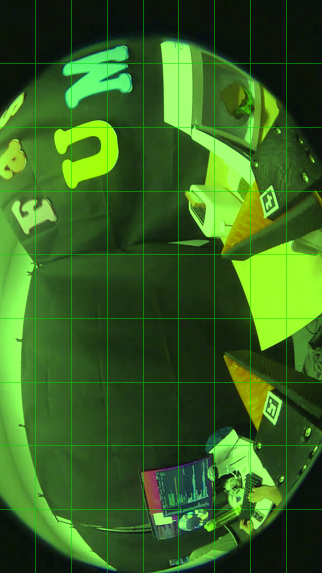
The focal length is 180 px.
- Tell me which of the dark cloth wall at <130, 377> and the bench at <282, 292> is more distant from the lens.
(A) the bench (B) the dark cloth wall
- B
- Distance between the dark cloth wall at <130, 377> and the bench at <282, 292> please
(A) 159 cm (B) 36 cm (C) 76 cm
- C
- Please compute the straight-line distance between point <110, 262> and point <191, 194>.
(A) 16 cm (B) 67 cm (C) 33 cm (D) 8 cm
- B
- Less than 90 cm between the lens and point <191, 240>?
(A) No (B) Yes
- A
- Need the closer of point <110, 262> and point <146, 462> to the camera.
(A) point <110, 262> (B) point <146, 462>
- B
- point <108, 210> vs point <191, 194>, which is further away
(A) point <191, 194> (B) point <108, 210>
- B
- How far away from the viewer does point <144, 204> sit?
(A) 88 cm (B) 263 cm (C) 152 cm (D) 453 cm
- A
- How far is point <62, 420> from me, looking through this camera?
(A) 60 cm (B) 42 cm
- A
